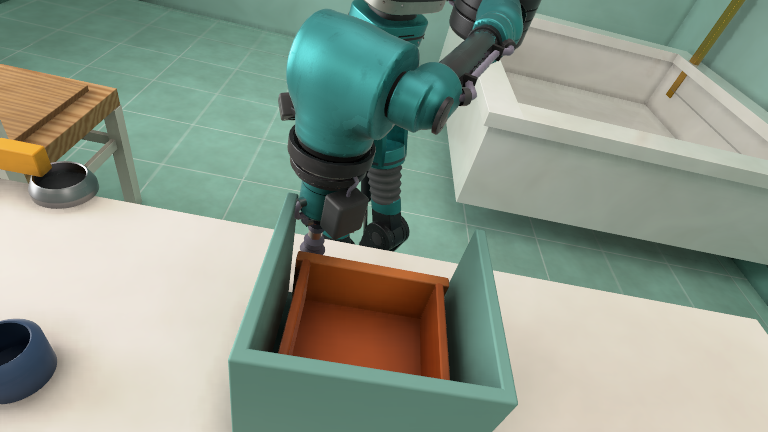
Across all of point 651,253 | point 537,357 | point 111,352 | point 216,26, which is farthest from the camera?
point 216,26

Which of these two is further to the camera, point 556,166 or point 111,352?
point 556,166

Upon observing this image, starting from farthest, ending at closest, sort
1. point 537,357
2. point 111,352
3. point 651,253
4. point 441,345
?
1. point 651,253
2. point 537,357
3. point 111,352
4. point 441,345

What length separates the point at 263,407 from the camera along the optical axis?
0.931 feet

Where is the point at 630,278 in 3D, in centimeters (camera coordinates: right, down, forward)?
(118.0, 29.9, 202.6)

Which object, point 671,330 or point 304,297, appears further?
point 671,330

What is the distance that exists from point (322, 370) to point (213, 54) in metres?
3.018

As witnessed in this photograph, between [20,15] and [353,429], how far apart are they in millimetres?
3540

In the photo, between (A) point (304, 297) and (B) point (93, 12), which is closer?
(A) point (304, 297)

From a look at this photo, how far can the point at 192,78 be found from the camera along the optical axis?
99.48 inches

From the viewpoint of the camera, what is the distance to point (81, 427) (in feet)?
1.097

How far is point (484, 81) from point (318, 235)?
5.084ft

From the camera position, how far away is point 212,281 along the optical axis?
1.506 feet

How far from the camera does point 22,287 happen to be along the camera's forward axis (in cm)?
40.9

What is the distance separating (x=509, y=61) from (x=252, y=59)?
5.852 feet

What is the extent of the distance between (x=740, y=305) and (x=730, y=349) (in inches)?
78.36

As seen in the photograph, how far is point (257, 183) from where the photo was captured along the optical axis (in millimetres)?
1958

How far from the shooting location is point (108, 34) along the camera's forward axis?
106.56 inches

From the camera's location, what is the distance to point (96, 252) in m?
0.455

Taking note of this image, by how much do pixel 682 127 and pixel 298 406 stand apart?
3245 mm

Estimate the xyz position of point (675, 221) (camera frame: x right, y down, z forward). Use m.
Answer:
(1.299, 0.024, 1.886)

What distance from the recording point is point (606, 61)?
9.689ft

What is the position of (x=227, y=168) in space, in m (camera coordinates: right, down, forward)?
(-0.736, -0.223, 1.991)
